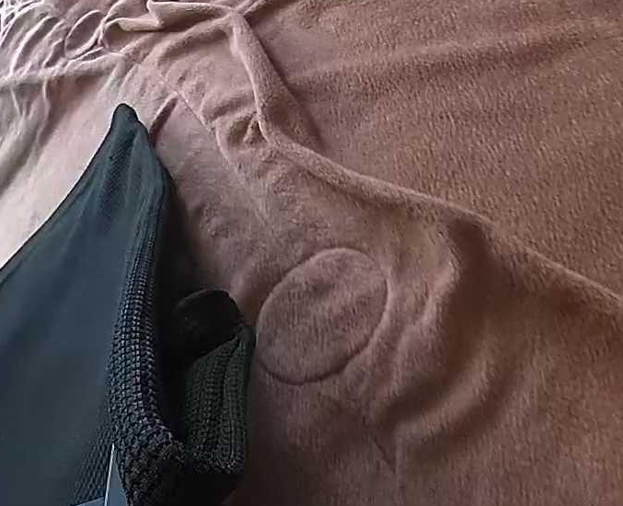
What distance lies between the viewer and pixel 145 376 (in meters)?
0.107

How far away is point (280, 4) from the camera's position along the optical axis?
29.4cm

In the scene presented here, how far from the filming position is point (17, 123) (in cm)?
45.6

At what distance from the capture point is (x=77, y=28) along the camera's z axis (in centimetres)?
45.7

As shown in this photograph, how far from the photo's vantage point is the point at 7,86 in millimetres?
478

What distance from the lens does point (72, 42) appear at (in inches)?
17.89

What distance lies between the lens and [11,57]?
0.519m
